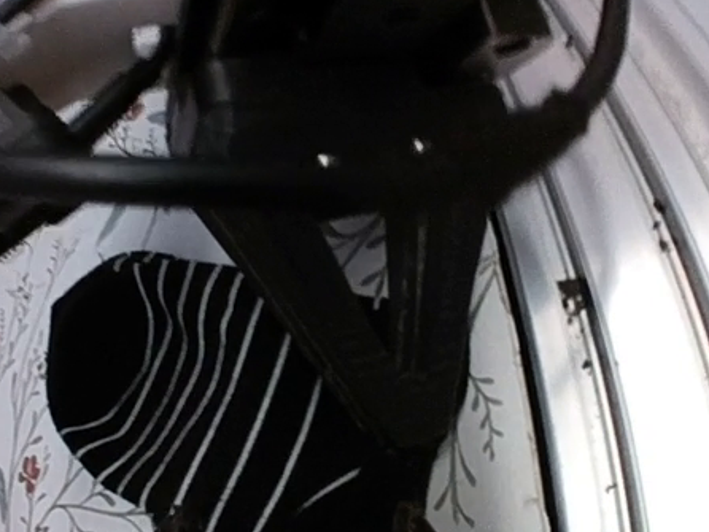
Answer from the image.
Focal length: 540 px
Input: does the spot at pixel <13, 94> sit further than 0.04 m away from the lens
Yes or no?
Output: Yes
